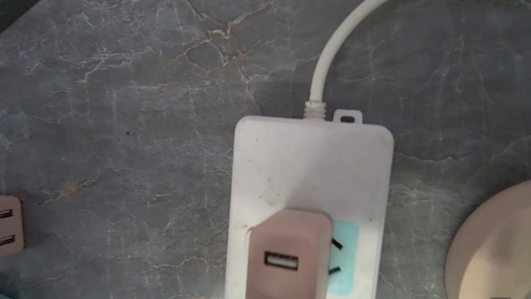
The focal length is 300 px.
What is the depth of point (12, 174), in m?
0.22
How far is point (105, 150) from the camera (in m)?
0.20
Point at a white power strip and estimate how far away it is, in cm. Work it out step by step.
Position in the image: (305, 163)
Opposite edges: (225, 278), (375, 288)
Size in the image = √((375 − 225)² + (288 − 278)²) = 150 px
Actual size ≈ 7.7 cm
Distance from the camera = focal length × actual size ÷ size in the image = 300 × 7.7 ÷ 150 = 15.4 cm
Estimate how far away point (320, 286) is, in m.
0.11
